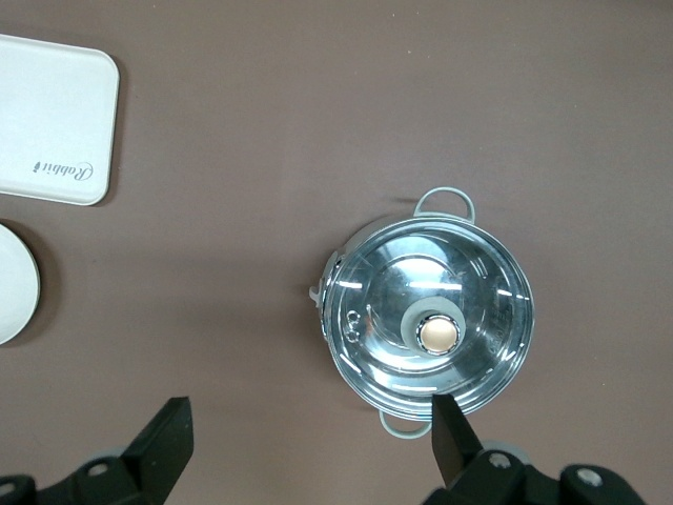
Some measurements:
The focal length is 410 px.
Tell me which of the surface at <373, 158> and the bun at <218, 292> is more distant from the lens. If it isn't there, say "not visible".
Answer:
not visible
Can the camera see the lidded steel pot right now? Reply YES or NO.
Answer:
YES.
